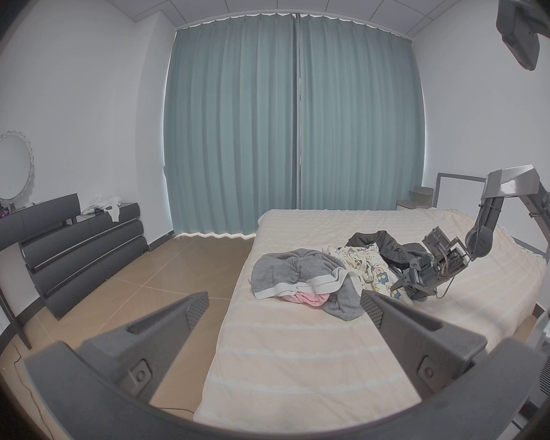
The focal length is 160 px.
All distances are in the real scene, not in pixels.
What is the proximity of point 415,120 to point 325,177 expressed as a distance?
4.954 ft

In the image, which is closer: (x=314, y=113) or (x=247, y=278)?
(x=247, y=278)

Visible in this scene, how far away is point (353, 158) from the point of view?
1.63 metres

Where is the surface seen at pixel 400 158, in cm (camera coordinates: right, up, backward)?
(155.6, 75.9, -159.2)

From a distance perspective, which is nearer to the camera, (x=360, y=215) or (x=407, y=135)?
(x=360, y=215)

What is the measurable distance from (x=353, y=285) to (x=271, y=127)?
5.515 feet

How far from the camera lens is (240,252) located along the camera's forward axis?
5.312 feet

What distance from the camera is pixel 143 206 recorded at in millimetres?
1450

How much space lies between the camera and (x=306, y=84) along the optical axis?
1.40 m

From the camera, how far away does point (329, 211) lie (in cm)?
140.7

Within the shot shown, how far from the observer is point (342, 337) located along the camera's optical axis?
303 millimetres

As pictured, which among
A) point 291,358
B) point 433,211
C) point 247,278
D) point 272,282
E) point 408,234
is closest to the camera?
point 291,358

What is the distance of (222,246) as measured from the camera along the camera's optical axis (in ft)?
5.74

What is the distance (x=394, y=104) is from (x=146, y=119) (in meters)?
2.87

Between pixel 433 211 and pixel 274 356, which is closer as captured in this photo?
pixel 274 356

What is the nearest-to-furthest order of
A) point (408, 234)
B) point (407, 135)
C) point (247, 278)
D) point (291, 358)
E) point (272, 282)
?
point (291, 358), point (272, 282), point (247, 278), point (408, 234), point (407, 135)

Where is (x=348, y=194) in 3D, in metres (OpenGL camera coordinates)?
(0.850, 0.295, -1.761)

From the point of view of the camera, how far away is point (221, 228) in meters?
1.99

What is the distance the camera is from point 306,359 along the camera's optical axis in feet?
0.87

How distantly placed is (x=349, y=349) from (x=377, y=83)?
7.917ft

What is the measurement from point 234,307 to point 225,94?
2004 millimetres

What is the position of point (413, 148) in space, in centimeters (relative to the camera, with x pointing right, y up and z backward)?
(177.4, 91.3, -154.0)

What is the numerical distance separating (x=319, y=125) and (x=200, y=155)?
1376mm
